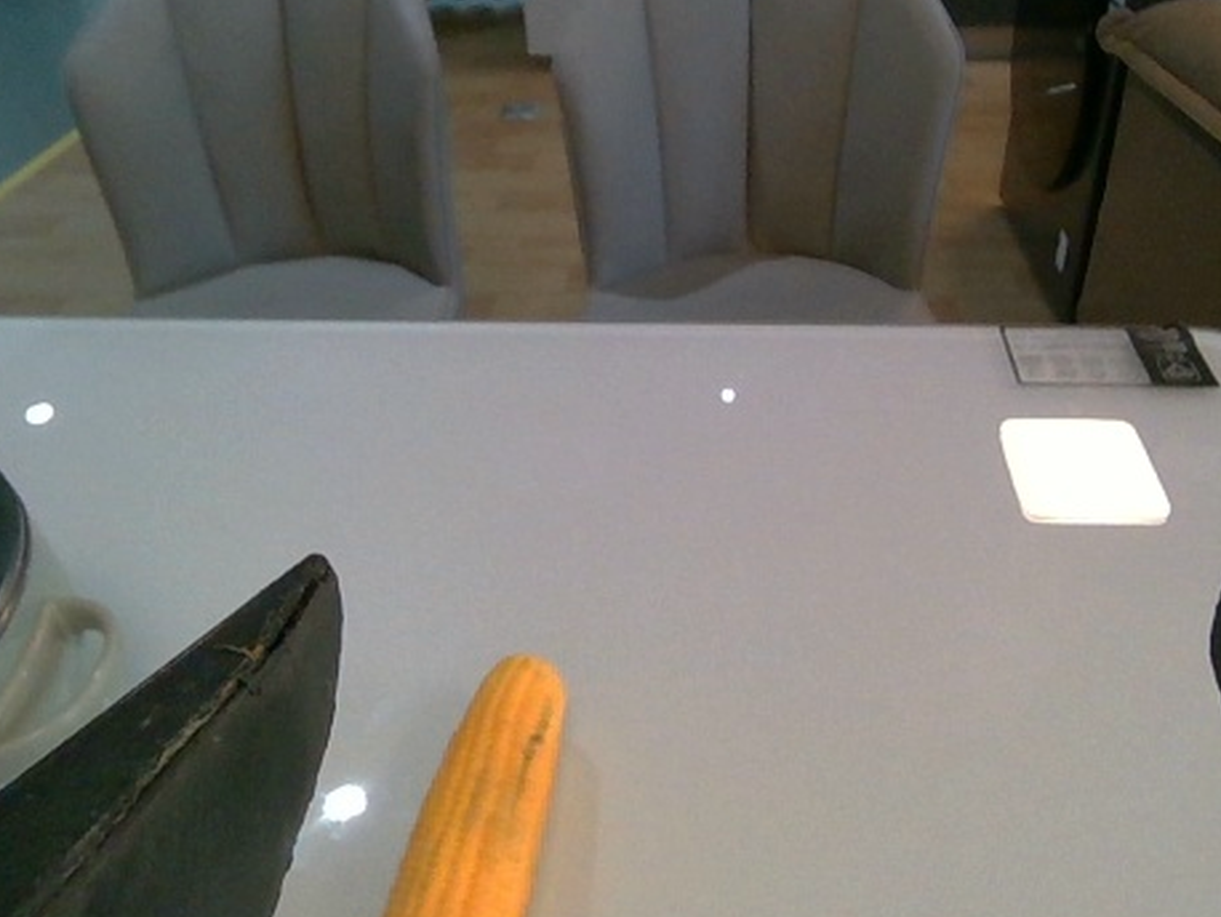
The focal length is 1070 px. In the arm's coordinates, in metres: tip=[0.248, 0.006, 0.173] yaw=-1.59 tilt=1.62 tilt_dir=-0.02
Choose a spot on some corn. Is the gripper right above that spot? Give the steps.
Corn: at (478, 835)
Spot straight below the gripper: below the image
Error right in the image ≈ -0.092 m
Error up in the image ≈ 0.181 m
Image right, in the arm's axes = (cos(yaw), sin(yaw)) = (cos(-1.59), sin(-1.59)) = (-0.019, -1.000)
Image up, in the arm's axes = (-sin(yaw), cos(yaw)) = (1.000, -0.019)
Move = error right * image right + error up * image up = -0.092 * (-0.019, -1.000) + 0.181 * (1.000, -0.019) = (0.183, 0.089) m
New position = tip + move = (0.248, 0.006) + (0.183, 0.089) = (0.431, 0.095) m
Distance to move = sqrt(0.183^2 + 0.089^2) = 0.203 m
Lined up (within 0.02 m)? 0.203 >= 0.02, so no
